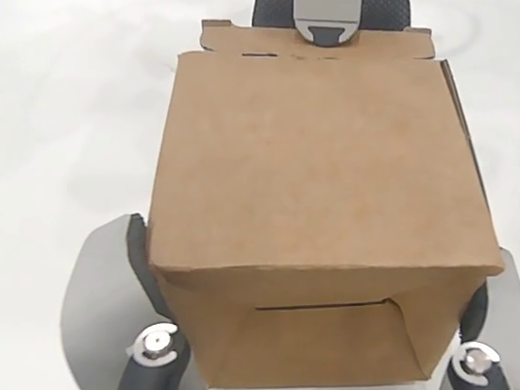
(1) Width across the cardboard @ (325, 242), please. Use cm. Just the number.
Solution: 7.9
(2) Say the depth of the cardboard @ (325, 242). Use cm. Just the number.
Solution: 9.9
